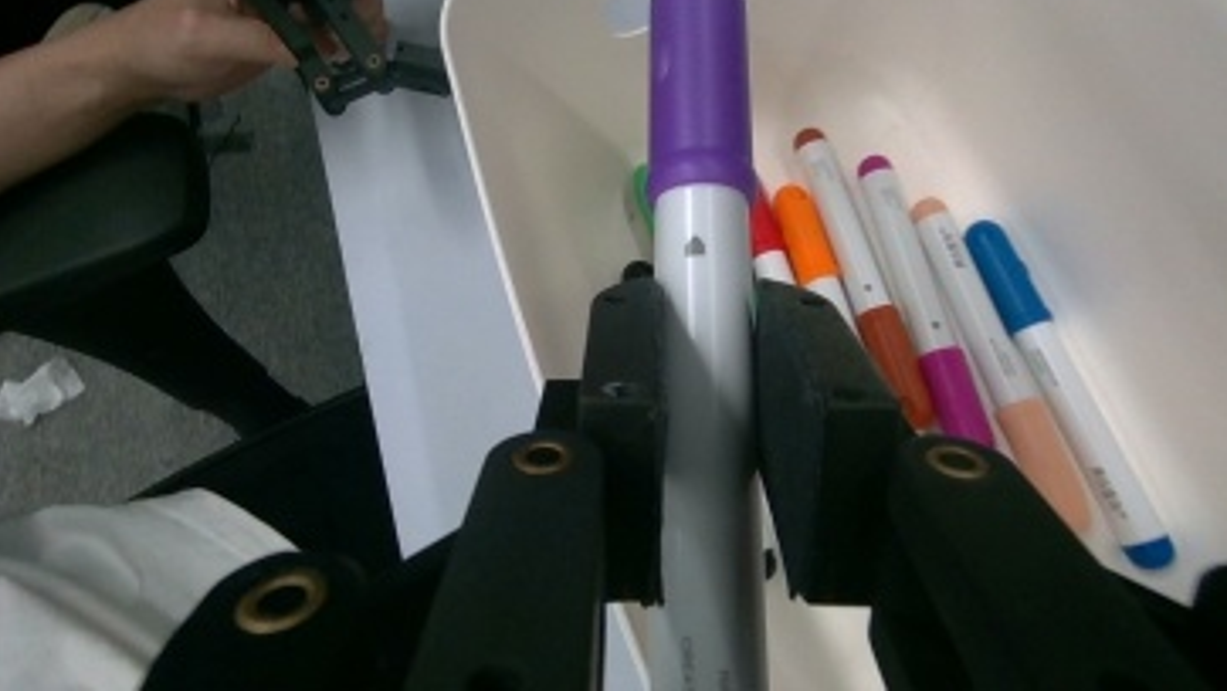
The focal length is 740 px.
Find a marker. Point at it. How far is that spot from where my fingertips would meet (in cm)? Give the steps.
Where the fingertips would meet: at (692, 327), depth ≈ 11.2 cm
Marker: at (1130, 513), depth ≈ 24.5 cm
Ahead = object depth − fingertip depth = 24.5 − 11.2 = 13.3 cm
Right of the fingertips ≈ 15.8 cm
Down from the fingertips ≈ 7.0 cm
Straight-line distance = √(ahead² + right² + down²) = √(13.3² + 15.8² + 7.0²) = 21.8 cm
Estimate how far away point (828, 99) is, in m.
0.325
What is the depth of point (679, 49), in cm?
12.3
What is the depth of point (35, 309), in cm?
36.2
